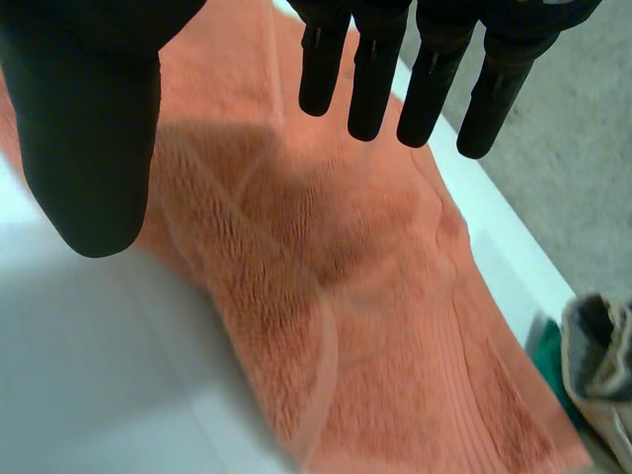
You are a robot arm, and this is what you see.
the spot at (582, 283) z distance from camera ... 523 millimeters
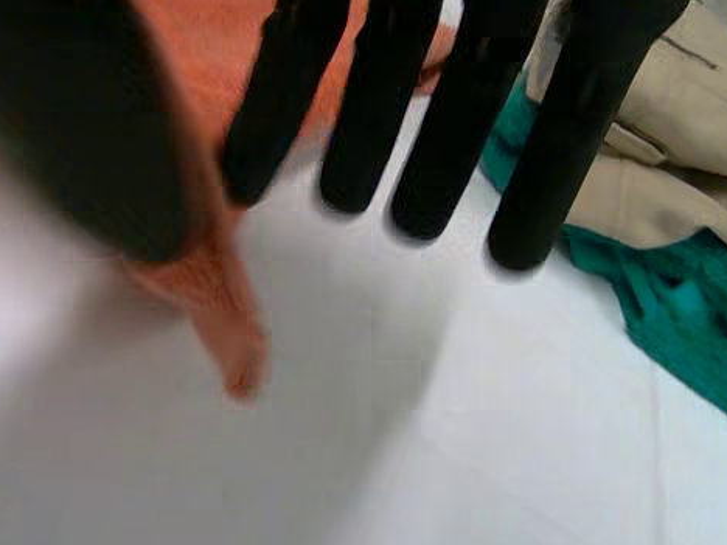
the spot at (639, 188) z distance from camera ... 266 millimeters
